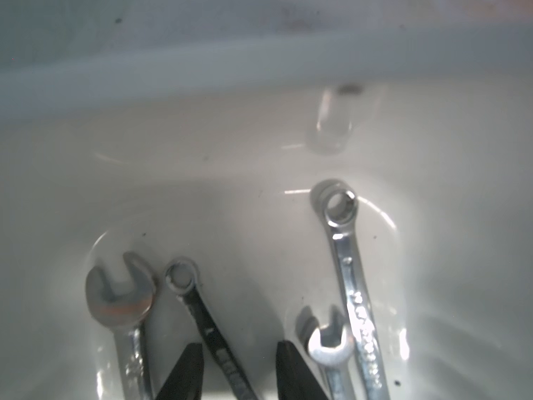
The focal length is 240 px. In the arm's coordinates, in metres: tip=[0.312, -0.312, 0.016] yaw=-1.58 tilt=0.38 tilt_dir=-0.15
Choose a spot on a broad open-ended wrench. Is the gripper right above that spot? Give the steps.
Broad open-ended wrench: pixel (119, 295)
Going straight down, the gripper lands at: (240, 344)
Error right in the image ≈ -0.046 m
Error up in the image ≈ 0.021 m
Image right, in the arm's axes = (cos(yaw), sin(yaw)) = (cos(-1.58), sin(-1.58)) = (-0.009, -1.000)
Image up, in the arm's axes = (-sin(yaw), cos(yaw)) = (1.000, -0.009)
Move = error right * image right + error up * image up = -0.046 * (-0.009, -1.000) + 0.021 * (1.000, -0.009) = (0.021, 0.046) m
New position = tip + move = (0.312, -0.312) + (0.021, 0.046) = (0.333, -0.266) m
Distance to move = sqrt(0.021^2 + 0.046^2) = 0.051 m
Lined up (within 0.02 m)? 0.051 >= 0.02, so no
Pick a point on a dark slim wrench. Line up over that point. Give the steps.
Dark slim wrench: pixel (202, 325)
Going straight down, the gripper lands at: (240, 344)
Error right in the image ≈ -0.015 m
Error up in the image ≈ 0.009 m
Image right, in the arm's axes = (cos(yaw), sin(yaw)) = (cos(-1.58), sin(-1.58)) = (-0.009, -1.000)
Image up, in the arm's axes = (-sin(yaw), cos(yaw)) = (1.000, -0.009)
Move = error right * image right + error up * image up = -0.015 * (-0.009, -1.000) + 0.009 * (1.000, -0.009) = (0.009, 0.015) m
New position = tip + move = (0.312, -0.312) + (0.009, 0.015) = (0.321, -0.297) m
Distance to move = sqrt(0.009^2 + 0.015^2) = 0.017 m
Lined up before moving (within 0.02 m)? 0.017 < 0.02, so yes
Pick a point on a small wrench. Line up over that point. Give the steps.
Small wrench: pixel (328, 346)
Going straight down, the gripper lands at: (240, 344)
Error right in the image ≈ 0.035 m
Error up in the image ≈ -0.001 m
Image right, in the arm's axes = (cos(yaw), sin(yaw)) = (cos(-1.58), sin(-1.58)) = (-0.009, -1.000)
Image up, in the arm's axes = (-sin(yaw), cos(yaw)) = (1.000, -0.009)
Move = error right * image right + error up * image up = 0.035 * (-0.009, -1.000) + (-0.001) * (1.000, -0.009) = (-0.001, -0.035) m
New position = tip + move = (0.312, -0.312) + (-0.001, -0.035) = (0.311, -0.347) m
Distance to move = sqrt((-0.001)^2 + (-0.035)^2) = 0.035 m
Lined up before moving (within 0.02 m)? 0.035 >= 0.02, so no
